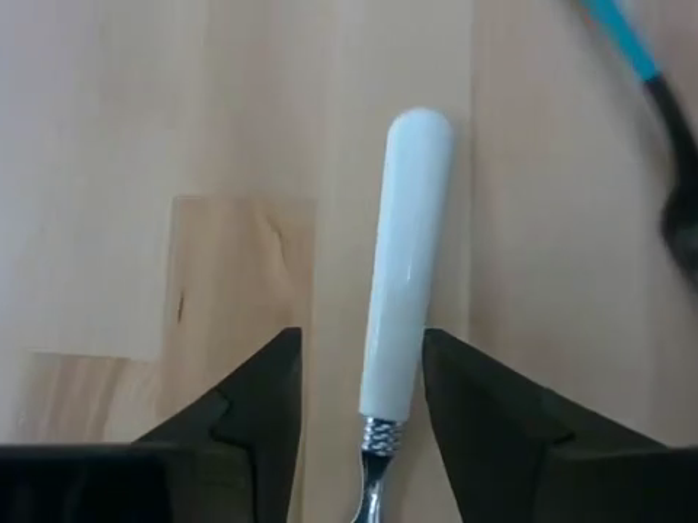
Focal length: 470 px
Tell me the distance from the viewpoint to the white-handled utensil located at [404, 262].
5.2 in

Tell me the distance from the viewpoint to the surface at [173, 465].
1.3 in

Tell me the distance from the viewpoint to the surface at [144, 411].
5.2 in

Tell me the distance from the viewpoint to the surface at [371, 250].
5.3 in

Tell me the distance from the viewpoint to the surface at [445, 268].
5.3 in

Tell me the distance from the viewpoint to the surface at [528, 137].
5.4 in

